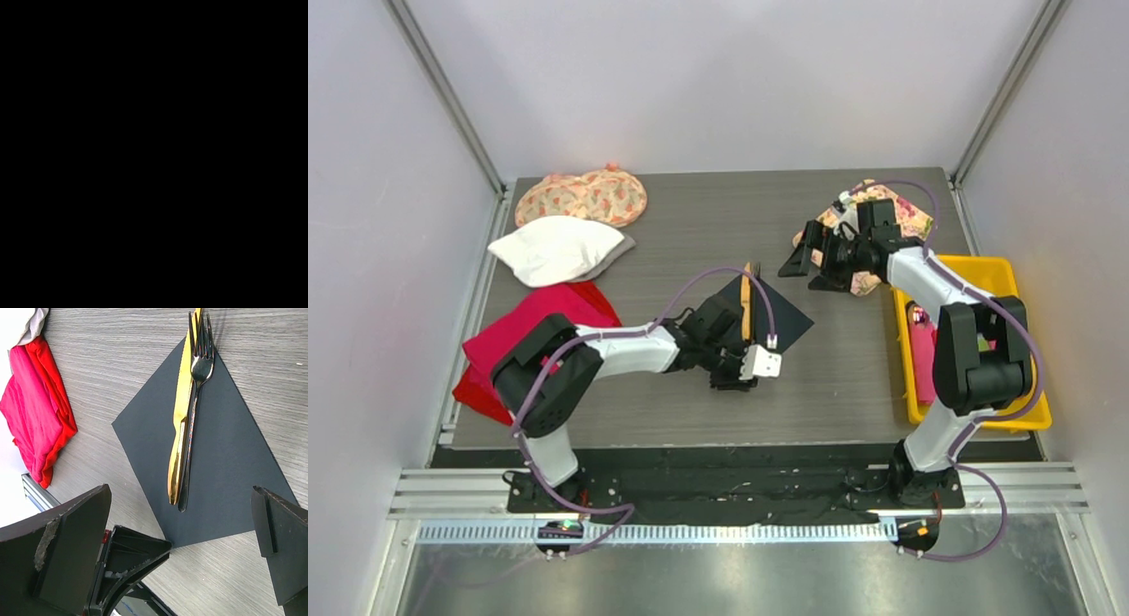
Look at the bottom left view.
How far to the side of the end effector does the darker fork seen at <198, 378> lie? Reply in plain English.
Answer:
My estimate is 1.4 cm to the right.
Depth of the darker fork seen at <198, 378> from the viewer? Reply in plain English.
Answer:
About 24.1 cm.
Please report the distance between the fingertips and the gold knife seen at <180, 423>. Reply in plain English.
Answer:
Looks like 13.4 cm.
